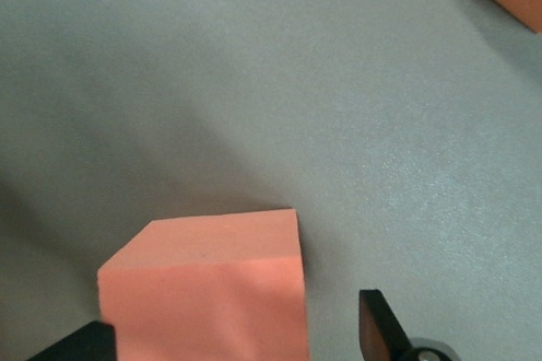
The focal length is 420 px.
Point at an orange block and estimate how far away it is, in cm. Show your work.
Pixel: (201, 297)
Endpoints: (108, 321), (304, 305)
Apparent size = √((304 − 108)² + (321 − 305)²) = 197 px
Actual size ≈ 5.7 cm
Distance = focal length × actual size ÷ apparent size = 420 × 5.7 ÷ 197 = 12.2 cm
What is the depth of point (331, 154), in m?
0.179
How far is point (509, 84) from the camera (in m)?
0.177
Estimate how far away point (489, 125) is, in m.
0.178
